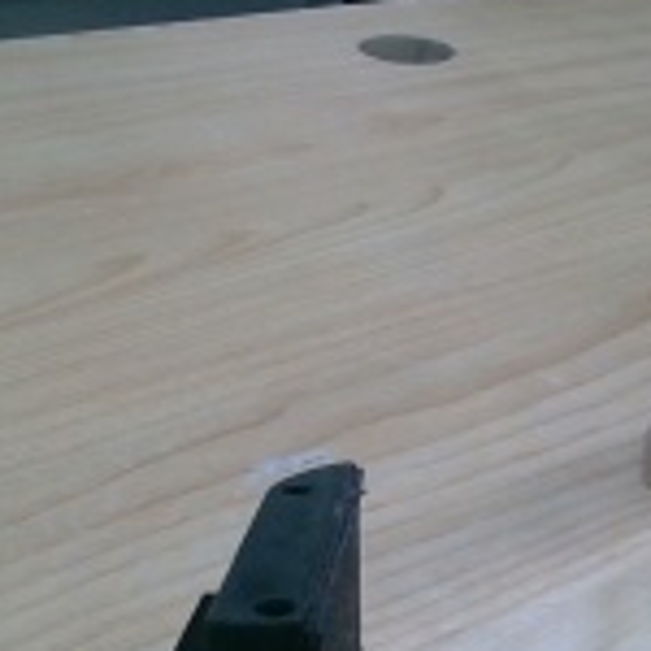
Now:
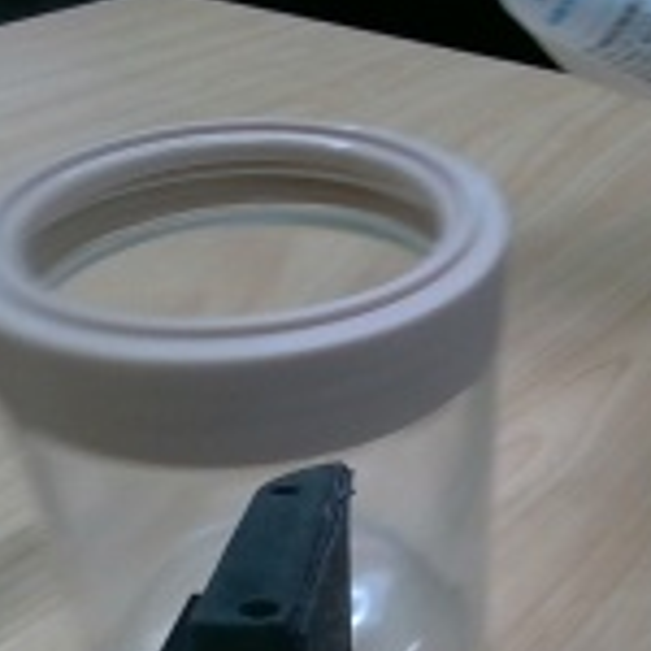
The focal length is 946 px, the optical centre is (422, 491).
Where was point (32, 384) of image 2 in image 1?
out of view
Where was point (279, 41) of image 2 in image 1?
out of view
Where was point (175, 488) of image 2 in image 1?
out of view
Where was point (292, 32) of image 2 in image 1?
out of view
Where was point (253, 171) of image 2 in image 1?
out of view
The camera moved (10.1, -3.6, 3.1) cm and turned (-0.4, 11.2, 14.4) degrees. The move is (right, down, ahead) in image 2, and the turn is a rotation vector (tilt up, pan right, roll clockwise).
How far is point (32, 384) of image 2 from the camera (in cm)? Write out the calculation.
Same point in image 1: out of view, so can't triangulate
Depth ≈ 11.6 cm
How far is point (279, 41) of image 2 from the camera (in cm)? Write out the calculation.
Same point in image 1: out of view, so can't triangulate
Depth ≈ 52.4 cm
